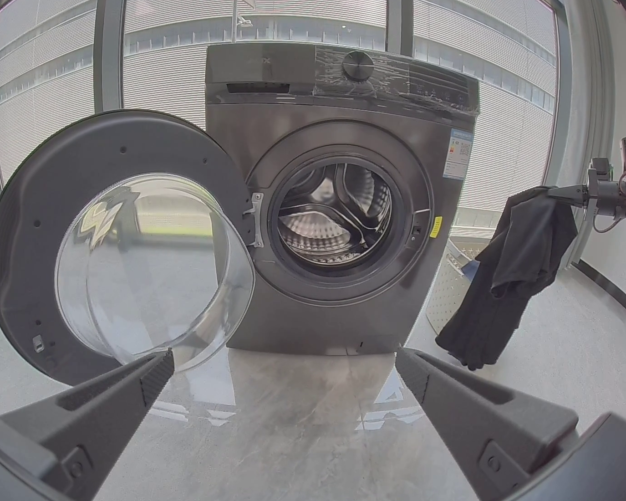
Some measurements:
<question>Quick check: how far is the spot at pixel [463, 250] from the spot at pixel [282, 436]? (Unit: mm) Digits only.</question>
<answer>913</answer>
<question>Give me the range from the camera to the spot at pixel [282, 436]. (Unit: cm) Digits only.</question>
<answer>51.2</answer>
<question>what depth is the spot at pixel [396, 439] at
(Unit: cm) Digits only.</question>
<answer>52.4</answer>
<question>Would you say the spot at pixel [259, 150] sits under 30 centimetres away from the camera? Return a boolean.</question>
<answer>false</answer>
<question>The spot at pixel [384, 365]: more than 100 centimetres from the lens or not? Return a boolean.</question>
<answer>false</answer>
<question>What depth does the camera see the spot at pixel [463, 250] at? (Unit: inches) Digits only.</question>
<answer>35.4</answer>
